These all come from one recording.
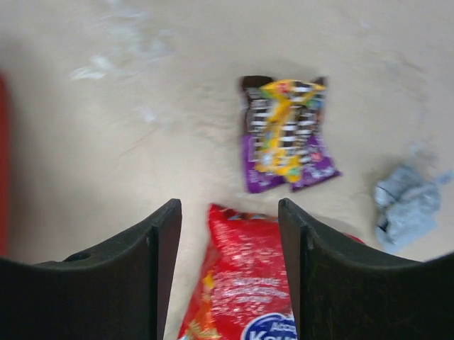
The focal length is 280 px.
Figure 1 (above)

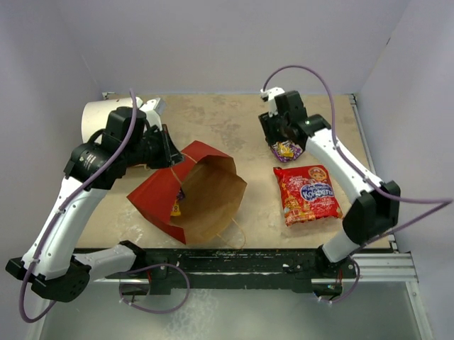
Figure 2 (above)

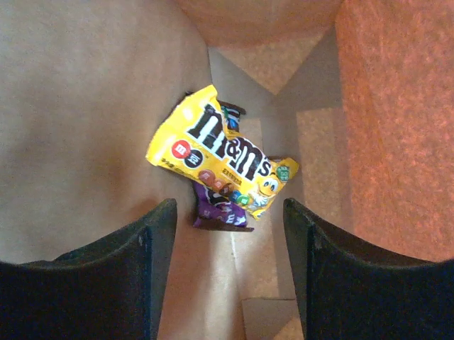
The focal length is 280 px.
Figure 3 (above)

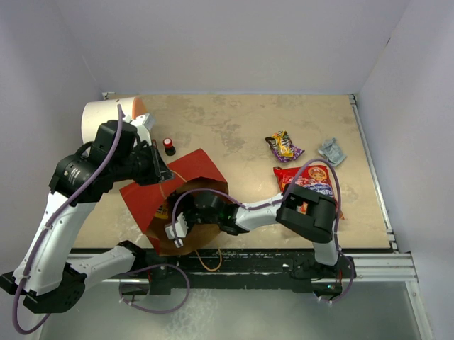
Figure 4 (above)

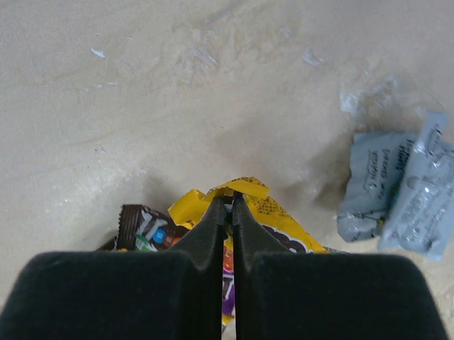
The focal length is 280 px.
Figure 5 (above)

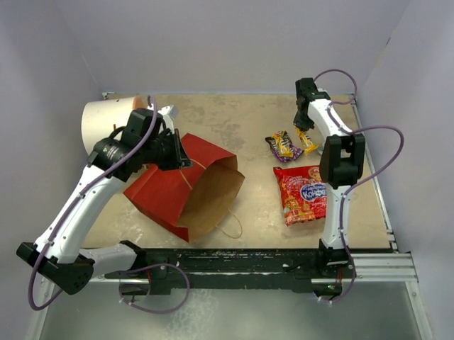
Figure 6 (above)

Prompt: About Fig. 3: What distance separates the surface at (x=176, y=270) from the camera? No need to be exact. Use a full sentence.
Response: In camera coordinates, the surface at (x=176, y=270) has a depth of 0.20 m.

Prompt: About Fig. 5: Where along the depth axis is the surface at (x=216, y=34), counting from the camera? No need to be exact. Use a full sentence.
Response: The surface at (x=216, y=34) has a depth from the camera of 0.17 m.

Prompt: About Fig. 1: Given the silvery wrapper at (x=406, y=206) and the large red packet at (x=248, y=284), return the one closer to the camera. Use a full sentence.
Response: Comparing how far the silvery wrapper at (x=406, y=206) and the large red packet at (x=248, y=284) are from the camera, the nearer is the large red packet.

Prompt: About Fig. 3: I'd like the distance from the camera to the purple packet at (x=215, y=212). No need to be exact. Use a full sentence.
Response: The camera sees the purple packet at (x=215, y=212) at a depth of 0.23 m.

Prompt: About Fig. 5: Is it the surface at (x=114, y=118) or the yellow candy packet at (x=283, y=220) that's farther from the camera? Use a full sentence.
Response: Of the surface at (x=114, y=118) and the yellow candy packet at (x=283, y=220), the one sitting further away is the surface at (x=114, y=118).

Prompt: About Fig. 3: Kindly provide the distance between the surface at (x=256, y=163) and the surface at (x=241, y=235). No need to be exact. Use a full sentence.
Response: Between the surface at (x=256, y=163) and the surface at (x=241, y=235), the distance is 0.08 m.

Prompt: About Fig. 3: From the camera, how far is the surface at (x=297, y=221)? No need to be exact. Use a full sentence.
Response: Along the camera's viewing axis, the surface at (x=297, y=221) is 0.12 m out.

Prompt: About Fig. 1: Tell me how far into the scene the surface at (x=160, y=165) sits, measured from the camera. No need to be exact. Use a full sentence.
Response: Looking through the camera, the surface at (x=160, y=165) is about 0.33 m away.

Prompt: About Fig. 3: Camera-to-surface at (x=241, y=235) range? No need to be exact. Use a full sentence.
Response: The distance between the camera and the surface at (x=241, y=235) comes out to 0.27 m.

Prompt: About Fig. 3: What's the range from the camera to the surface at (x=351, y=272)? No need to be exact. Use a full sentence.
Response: The depth of the surface at (x=351, y=272) is 0.06 m.

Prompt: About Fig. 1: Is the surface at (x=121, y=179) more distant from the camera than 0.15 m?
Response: yes

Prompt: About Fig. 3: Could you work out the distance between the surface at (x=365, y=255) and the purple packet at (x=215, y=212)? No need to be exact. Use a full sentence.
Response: Between the surface at (x=365, y=255) and the purple packet at (x=215, y=212), the distance is 0.16 m.

